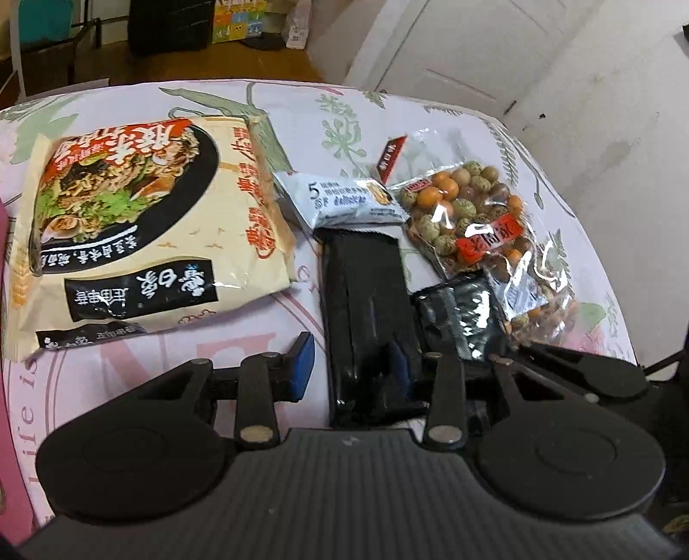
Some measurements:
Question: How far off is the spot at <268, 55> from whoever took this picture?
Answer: 119.6 cm.

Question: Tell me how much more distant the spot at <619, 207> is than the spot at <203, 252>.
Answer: 92.6 cm.

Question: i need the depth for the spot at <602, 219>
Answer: 115.9 cm.

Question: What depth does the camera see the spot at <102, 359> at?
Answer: 12.5 cm.

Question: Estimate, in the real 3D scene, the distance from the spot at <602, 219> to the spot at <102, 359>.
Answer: 170.7 cm.

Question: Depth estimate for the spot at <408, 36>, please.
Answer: 97.3 cm.

